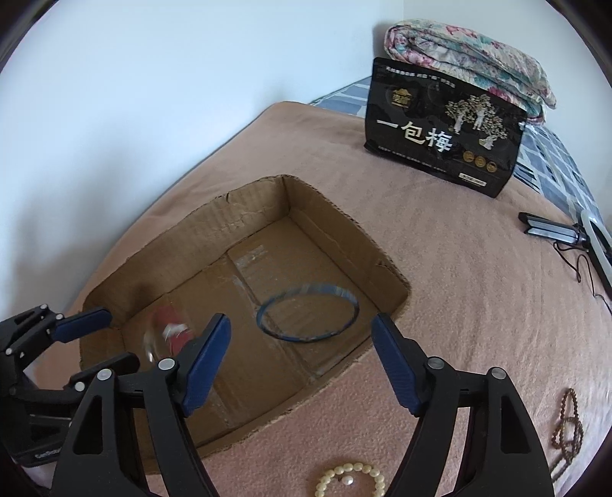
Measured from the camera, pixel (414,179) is 29.2 cm away.
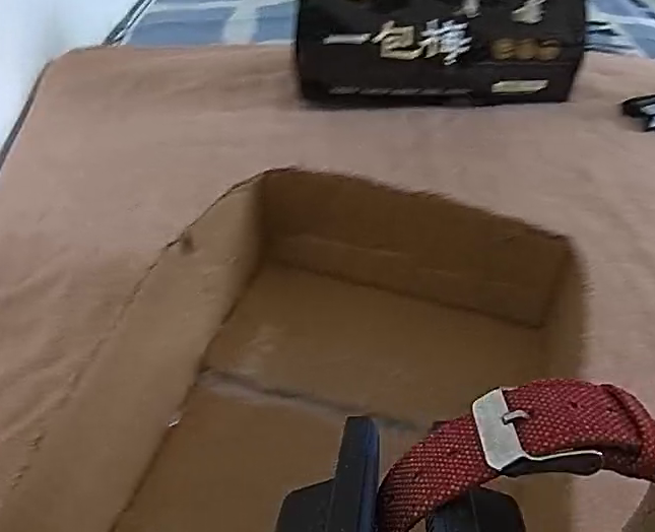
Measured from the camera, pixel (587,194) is 40.0 cm away.
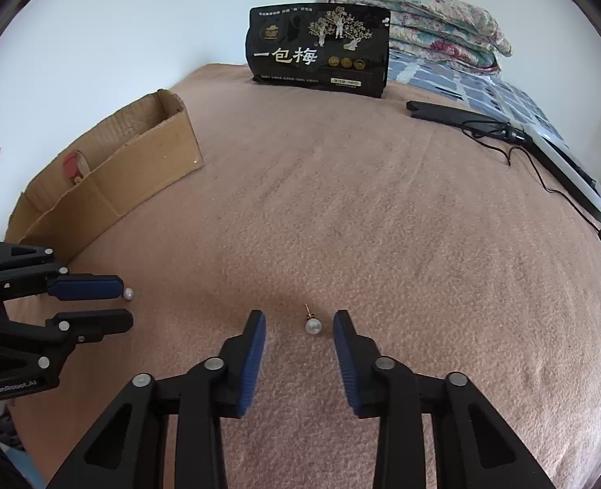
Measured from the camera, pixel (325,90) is 33.7 cm away.
